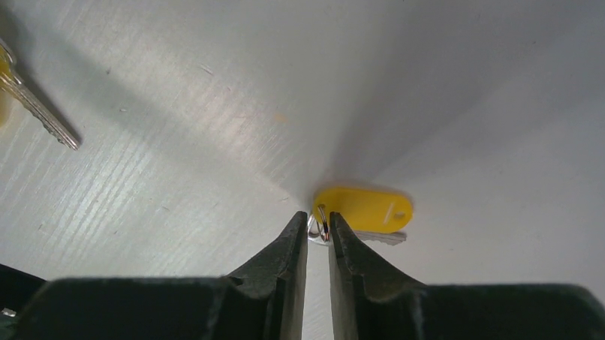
Reading the objects left to right like words in a sentence, does the yellow tag seen at column 368, row 209 come after or before the loose-looking silver key seen at column 40, row 112?
Answer:
after
To drag the loose-looking silver key seen at column 40, row 112 toward the centre of the photo, which way should it be pulled, right or left?
Answer:
right
